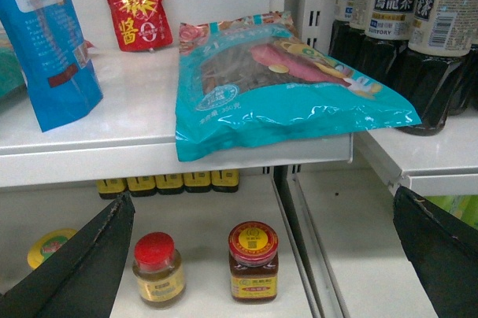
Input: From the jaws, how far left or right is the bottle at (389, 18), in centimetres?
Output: 19.4 cm right
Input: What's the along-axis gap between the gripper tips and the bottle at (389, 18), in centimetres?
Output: 34.5 cm
